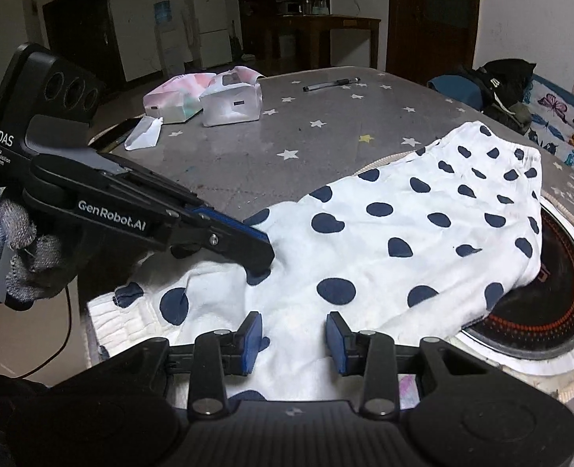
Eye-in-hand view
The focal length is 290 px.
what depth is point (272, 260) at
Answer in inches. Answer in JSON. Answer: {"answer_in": 7.1}
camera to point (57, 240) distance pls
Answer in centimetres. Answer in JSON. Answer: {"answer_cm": 11.4}
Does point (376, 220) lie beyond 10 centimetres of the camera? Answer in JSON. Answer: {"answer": true}
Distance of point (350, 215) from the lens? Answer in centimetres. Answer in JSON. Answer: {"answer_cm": 22.6}
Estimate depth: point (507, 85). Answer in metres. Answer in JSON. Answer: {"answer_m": 1.166}
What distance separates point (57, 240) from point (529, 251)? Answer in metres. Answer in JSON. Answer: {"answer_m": 0.313}
